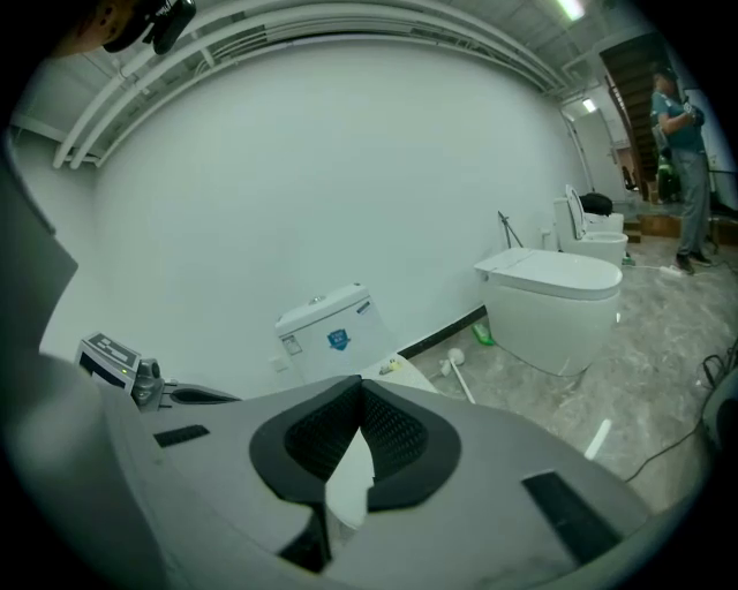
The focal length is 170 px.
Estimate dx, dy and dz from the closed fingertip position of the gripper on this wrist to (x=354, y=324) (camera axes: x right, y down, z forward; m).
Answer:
(-0.025, 0.047, 0.453)

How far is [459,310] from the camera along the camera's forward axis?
112.8 centimetres

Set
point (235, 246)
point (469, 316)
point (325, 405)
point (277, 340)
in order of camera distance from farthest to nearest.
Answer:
point (469, 316)
point (277, 340)
point (235, 246)
point (325, 405)

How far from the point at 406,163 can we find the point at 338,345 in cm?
105.2

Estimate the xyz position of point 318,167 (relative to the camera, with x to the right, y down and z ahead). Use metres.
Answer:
(-0.242, -0.672, 0.795)

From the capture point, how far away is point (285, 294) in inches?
34.62

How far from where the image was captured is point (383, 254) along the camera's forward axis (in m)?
0.947

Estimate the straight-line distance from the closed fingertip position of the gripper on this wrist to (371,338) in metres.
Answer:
0.482

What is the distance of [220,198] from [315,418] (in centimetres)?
115.0

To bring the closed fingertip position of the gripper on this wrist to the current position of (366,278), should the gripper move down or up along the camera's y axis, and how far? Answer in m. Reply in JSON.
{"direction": "up", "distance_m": 0.138}

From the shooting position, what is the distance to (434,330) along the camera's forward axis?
111.1cm

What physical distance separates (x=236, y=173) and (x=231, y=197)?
14.3cm

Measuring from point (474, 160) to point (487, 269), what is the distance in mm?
879

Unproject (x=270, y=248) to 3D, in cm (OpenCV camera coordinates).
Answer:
(-48.4, -23.5, 82.3)

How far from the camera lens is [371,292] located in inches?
38.28

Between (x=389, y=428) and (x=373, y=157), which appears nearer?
(x=389, y=428)

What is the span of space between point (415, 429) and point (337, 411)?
4.1 cm

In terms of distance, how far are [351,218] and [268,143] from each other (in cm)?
65.3

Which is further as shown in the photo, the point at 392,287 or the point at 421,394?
the point at 392,287

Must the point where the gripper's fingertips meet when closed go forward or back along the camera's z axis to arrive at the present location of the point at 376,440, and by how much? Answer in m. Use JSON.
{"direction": "back", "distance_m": 0.027}

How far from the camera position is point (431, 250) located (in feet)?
3.285

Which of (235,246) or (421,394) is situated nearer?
(421,394)

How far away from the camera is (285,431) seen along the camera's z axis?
48mm

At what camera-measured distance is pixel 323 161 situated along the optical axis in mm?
794

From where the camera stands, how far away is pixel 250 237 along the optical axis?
79.2cm

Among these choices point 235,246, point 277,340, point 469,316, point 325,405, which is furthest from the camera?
point 469,316

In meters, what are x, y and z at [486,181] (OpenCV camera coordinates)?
(0.893, -0.825, 0.997)
